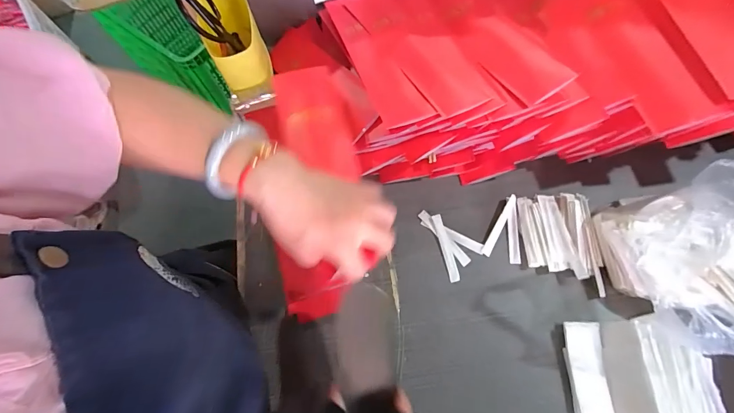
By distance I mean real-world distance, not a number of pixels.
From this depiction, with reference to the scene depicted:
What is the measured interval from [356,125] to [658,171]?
44.2cm

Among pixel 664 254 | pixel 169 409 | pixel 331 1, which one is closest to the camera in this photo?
pixel 169 409

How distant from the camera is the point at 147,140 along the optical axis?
0.953 ft

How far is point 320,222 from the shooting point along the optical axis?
0.298 meters

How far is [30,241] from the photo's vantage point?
0.208 meters

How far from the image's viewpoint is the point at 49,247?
0.716ft

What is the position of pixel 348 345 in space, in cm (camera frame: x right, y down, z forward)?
(-2.3, 17.2, 43.4)

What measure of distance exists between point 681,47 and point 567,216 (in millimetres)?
237

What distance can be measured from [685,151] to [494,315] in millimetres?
374

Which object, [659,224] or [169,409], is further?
[659,224]

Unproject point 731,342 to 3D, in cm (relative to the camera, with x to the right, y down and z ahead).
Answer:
(33.1, 12.3, 31.9)

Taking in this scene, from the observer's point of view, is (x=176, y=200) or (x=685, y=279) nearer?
(x=685, y=279)

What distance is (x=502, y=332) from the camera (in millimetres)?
433

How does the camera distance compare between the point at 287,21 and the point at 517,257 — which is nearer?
the point at 517,257

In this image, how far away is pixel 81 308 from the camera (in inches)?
8.16

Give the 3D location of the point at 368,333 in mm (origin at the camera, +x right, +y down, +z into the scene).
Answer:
(2, 158, 440)

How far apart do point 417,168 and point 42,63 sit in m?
0.399

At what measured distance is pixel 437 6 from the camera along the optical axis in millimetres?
520

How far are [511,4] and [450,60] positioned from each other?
0.520 ft

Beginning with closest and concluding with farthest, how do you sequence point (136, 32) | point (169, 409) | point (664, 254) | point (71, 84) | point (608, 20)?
point (169, 409)
point (71, 84)
point (664, 254)
point (608, 20)
point (136, 32)

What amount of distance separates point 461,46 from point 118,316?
480 millimetres

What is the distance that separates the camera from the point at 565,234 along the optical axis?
0.463 meters

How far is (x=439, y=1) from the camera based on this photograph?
1.728 feet
